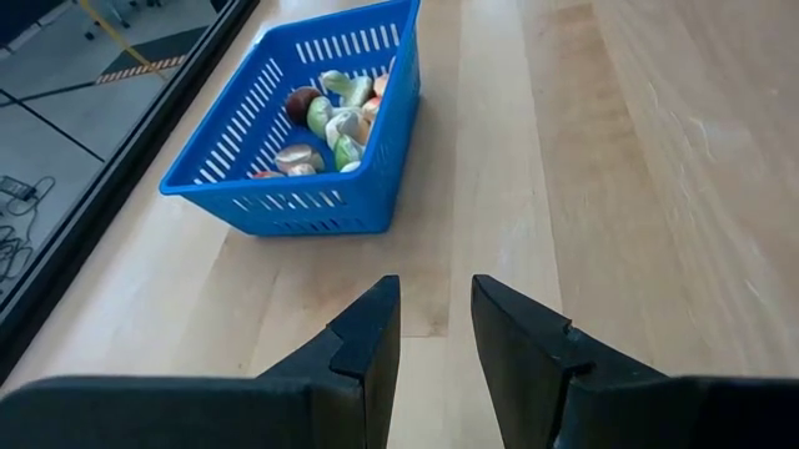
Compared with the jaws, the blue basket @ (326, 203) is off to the left.
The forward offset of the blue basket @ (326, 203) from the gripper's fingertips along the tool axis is 3.3 in.
